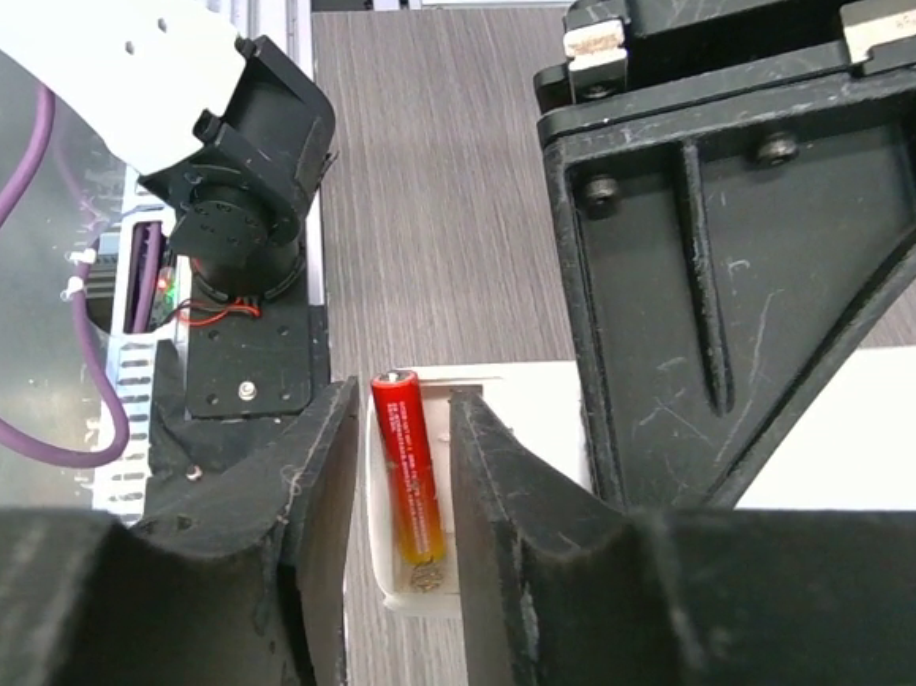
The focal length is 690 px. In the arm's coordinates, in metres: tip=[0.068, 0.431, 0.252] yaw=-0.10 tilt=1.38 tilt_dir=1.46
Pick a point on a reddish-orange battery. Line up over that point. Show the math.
Reddish-orange battery: pixel (394, 386)
Where the gripper would land: (401, 401)
Error right in the picture ≈ -0.002 m
Error up in the picture ≈ 0.000 m
Picture right, in the arm's axes = (cos(yaw), sin(yaw)) = (cos(-0.10), sin(-0.10)) = (0.995, -0.100)
Picture up, in the arm's axes = (-sin(yaw), cos(yaw)) = (0.100, 0.995)
Move = error right · picture right + error up · picture up = -0.002 · (0.995, -0.100) + 0.000 · (0.100, 0.995) = (-0.002, 0.000) m
Target = tip + move = (0.068, 0.431) + (-0.002, 0.000) = (0.066, 0.431) m
Length of the move = √((-0.002)² + 0.000²) = 0.002 m
Lined up before moving (within 0.02 m)? 0.002 < 0.02, so yes
